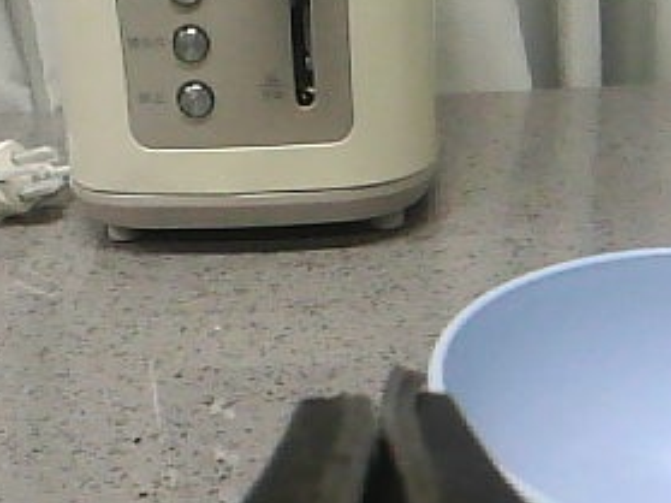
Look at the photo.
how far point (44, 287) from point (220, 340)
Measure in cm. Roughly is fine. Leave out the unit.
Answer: 9
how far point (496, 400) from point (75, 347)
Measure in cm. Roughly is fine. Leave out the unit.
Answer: 17
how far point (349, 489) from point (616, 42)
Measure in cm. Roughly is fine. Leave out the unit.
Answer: 66
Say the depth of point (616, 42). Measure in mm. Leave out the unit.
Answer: 714
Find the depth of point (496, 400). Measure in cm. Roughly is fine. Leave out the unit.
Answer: 27
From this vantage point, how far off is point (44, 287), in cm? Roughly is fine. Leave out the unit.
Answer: 44
